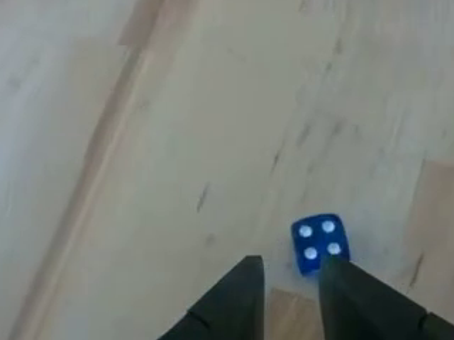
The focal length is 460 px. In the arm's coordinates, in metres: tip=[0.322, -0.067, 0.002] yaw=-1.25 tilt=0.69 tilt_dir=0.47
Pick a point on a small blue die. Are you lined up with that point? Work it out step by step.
Small blue die: pixel (318, 231)
Going straight down, the gripper lands at: (296, 283)
Error right in the image ≈ 0.007 m
Error up in the image ≈ 0.014 m
Image right, in the arm's axes = (cos(yaw), sin(yaw)) = (cos(-1.25), sin(-1.25)) = (0.315, -0.949)
Image up, in the arm's axes = (-sin(yaw), cos(yaw)) = (0.949, 0.315)
Move = error right · image right + error up · image up = 0.007 · (0.315, -0.949) + 0.014 · (0.949, 0.315) = (0.015, -0.002) m
Target = tip + move = (0.322, -0.067) + (0.015, -0.002) = (0.337, -0.069) m
Length of the move = √(0.015² + (-0.002)²) = 0.015 m
Lined up (within 0.02 m)? 0.015 < 0.02, so yes
